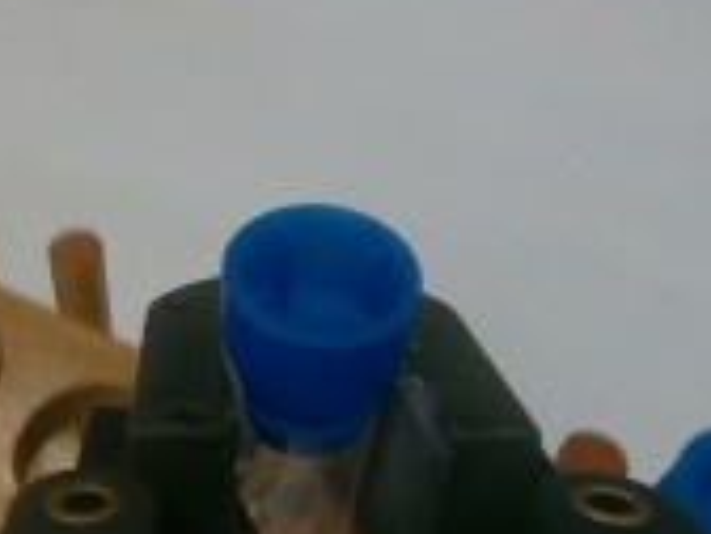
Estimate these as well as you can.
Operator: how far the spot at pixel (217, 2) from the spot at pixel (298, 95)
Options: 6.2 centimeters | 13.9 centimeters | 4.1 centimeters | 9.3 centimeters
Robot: 6.2 centimeters
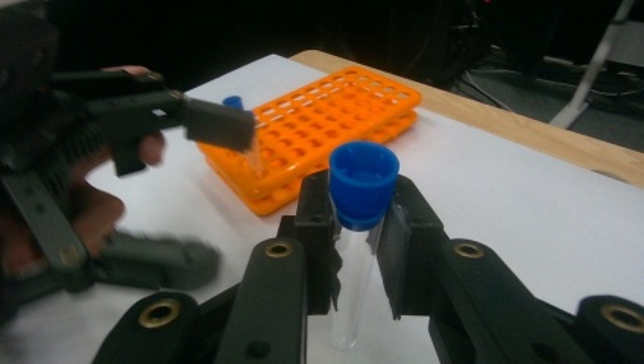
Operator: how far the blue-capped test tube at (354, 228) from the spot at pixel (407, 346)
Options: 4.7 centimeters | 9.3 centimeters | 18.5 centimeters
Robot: 18.5 centimeters
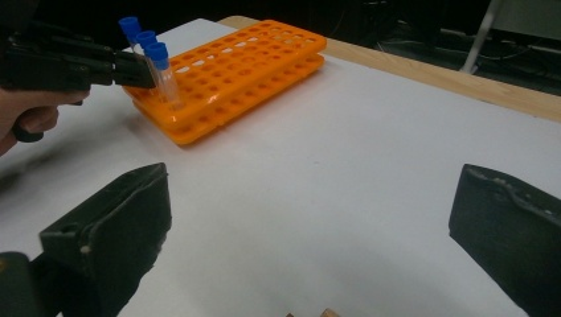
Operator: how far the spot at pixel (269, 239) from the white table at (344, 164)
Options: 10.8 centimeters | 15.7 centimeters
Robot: 10.8 centimeters
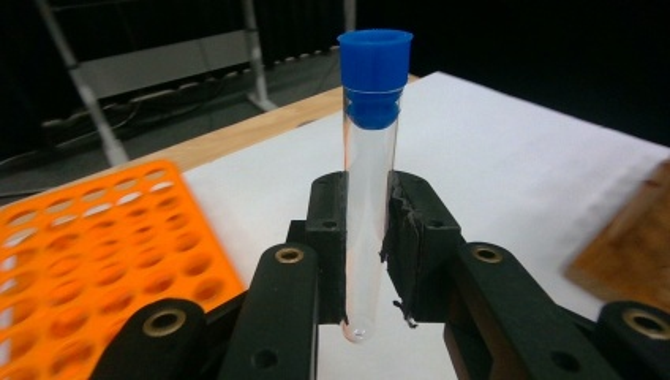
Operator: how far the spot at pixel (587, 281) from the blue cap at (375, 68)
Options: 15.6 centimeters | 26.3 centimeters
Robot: 26.3 centimeters
